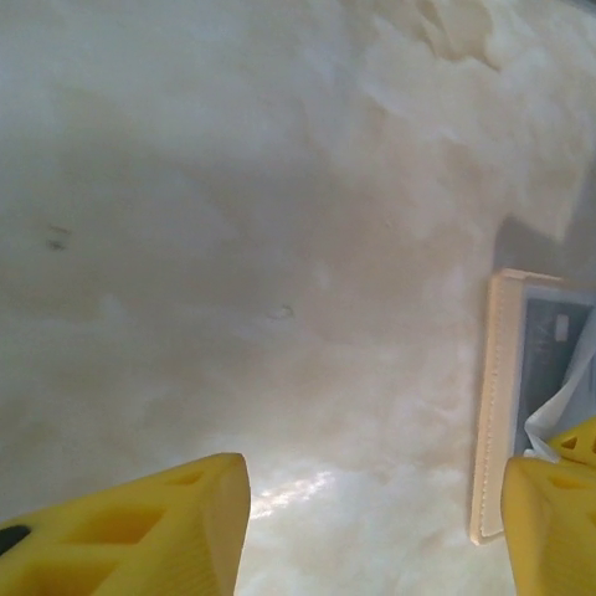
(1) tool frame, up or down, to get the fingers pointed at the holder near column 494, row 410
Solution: Down.
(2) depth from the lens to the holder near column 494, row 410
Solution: Around 18.9 centimeters.
